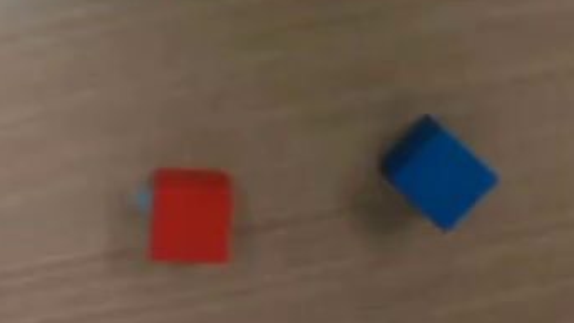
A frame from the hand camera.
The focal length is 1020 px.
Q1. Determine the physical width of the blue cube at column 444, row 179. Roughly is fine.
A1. 3 cm

